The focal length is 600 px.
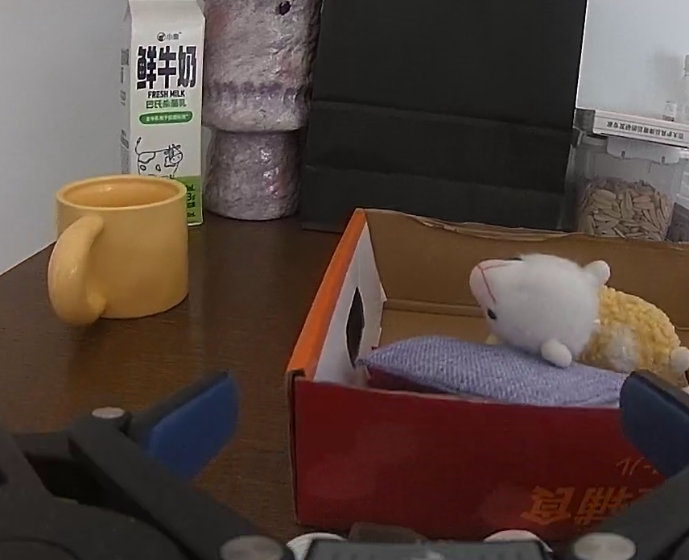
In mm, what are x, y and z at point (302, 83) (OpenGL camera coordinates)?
(-45, 192, -572)

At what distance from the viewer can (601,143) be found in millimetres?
518

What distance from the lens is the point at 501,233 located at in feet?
1.315

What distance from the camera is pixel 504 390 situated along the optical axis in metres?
0.226

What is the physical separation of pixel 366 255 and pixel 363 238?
1.5 centimetres

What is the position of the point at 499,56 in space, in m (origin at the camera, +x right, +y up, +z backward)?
(0.142, 0.210, -0.522)

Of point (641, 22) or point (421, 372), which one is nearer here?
point (421, 372)

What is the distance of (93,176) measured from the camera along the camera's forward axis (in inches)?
29.23

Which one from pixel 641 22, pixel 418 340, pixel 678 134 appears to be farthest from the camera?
pixel 641 22

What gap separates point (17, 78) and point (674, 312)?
0.828 meters

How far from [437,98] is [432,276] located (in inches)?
8.43

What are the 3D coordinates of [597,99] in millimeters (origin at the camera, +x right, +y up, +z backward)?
(287, 206, -623)

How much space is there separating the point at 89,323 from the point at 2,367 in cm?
6.7

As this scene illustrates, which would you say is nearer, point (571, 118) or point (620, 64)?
point (571, 118)

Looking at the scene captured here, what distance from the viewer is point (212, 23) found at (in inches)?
21.35

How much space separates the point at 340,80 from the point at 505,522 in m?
0.451

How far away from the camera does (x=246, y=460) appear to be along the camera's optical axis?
0.266 m

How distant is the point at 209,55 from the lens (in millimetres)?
554

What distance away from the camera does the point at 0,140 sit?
29.46 inches

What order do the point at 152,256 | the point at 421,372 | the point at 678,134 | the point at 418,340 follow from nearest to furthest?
1. the point at 421,372
2. the point at 418,340
3. the point at 152,256
4. the point at 678,134

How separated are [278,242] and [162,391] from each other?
0.873 feet

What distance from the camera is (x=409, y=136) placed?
562mm
